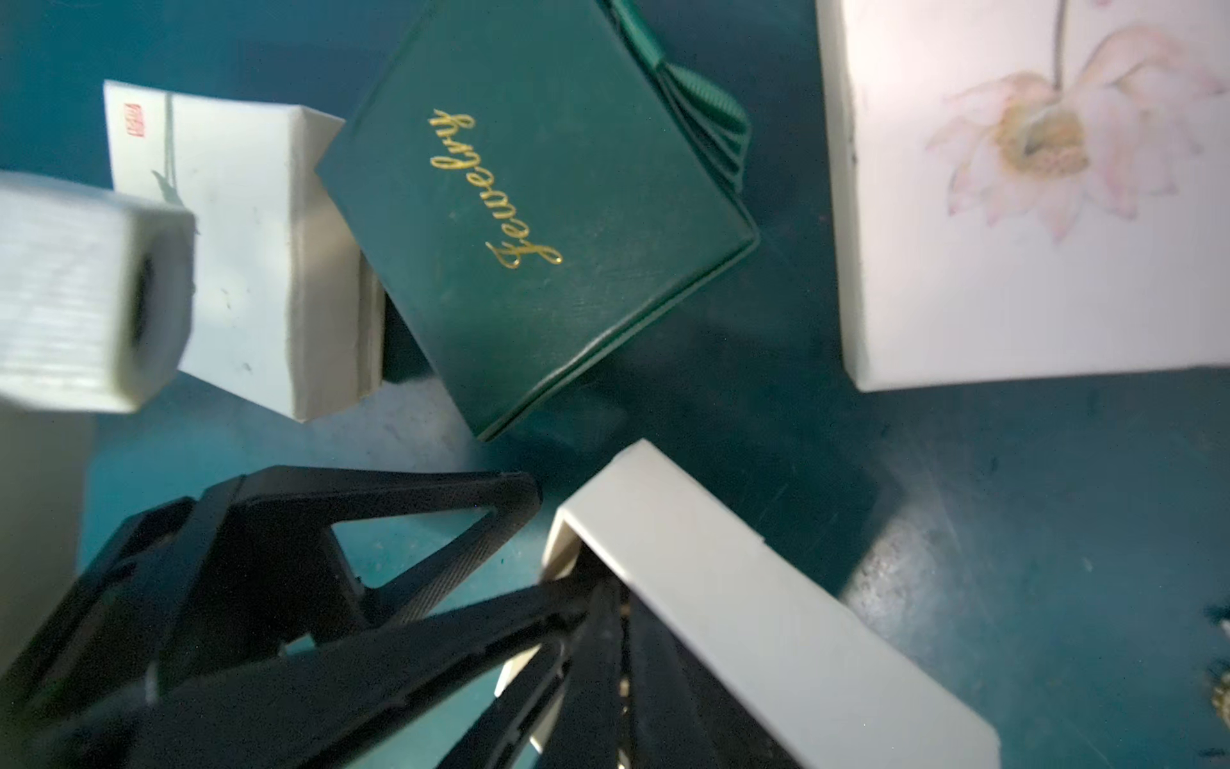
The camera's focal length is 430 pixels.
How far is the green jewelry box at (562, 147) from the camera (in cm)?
10.2
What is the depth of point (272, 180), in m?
0.121
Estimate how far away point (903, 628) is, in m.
0.118
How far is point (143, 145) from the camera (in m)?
0.138
